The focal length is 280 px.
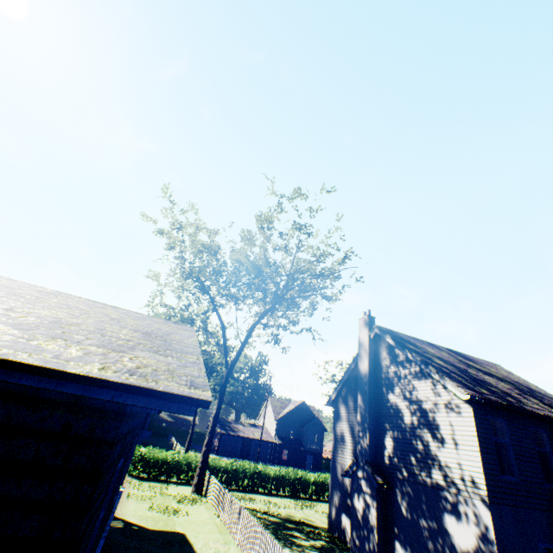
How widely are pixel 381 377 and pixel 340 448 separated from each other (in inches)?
219

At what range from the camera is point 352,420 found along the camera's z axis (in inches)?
681

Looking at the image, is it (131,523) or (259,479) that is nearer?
(131,523)

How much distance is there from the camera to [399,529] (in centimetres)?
1223

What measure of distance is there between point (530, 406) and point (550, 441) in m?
1.39

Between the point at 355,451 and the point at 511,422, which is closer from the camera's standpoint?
the point at 511,422

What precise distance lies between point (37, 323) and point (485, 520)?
14087mm

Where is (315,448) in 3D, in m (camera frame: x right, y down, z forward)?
(7.31, 32.07, 51.44)

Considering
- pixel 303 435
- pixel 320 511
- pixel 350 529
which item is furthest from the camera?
pixel 303 435

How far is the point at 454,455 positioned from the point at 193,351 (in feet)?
41.2

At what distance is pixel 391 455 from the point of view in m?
13.8

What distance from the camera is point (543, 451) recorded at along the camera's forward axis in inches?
456

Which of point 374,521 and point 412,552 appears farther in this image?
point 374,521

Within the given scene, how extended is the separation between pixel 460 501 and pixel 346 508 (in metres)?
7.46

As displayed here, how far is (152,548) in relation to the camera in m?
10.4

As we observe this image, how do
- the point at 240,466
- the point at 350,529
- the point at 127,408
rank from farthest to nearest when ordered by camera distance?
the point at 240,466 > the point at 350,529 > the point at 127,408

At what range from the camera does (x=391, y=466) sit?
13617mm

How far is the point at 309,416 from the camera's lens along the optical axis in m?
54.6

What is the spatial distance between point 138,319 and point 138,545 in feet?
33.7

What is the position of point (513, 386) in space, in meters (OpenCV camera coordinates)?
(13.00, 6.04, 15.16)

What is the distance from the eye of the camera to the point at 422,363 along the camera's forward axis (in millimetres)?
13234

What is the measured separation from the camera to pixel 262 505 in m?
19.3

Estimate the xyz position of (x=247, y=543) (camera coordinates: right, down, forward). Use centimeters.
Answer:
(-117, 1078, 1118)
